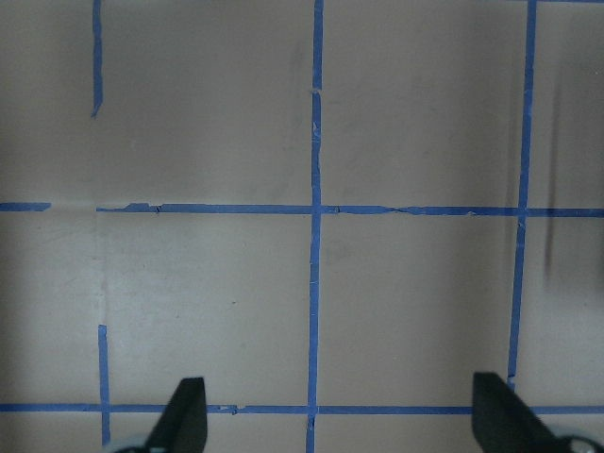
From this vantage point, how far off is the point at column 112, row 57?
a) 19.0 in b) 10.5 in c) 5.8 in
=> a
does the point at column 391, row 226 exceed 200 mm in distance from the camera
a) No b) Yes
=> b
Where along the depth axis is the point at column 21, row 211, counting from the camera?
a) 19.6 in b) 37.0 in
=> a
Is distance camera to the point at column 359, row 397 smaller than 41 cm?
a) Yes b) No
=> b
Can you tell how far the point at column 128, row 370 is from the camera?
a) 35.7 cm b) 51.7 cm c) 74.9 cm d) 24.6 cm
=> b
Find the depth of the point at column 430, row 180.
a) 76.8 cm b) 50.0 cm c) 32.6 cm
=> b
